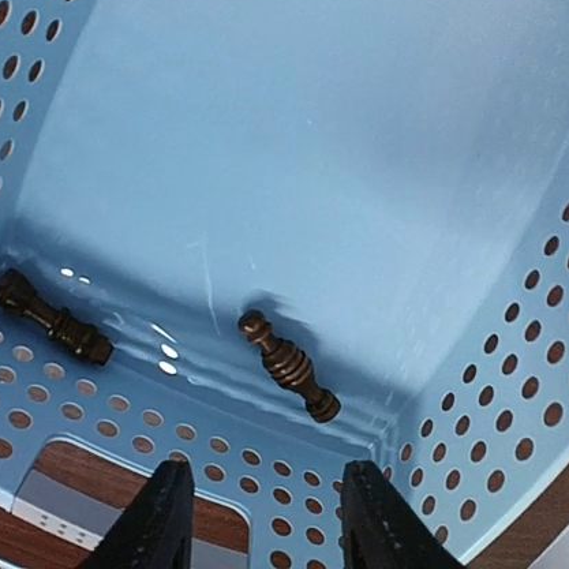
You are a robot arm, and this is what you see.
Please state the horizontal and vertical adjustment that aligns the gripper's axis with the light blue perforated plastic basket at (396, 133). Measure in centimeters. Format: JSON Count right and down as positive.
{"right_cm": 4.8, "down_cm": -5.7}
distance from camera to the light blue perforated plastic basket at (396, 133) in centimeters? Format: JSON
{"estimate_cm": 16.2}
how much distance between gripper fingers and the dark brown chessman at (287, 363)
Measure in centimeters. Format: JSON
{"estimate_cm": 8.5}
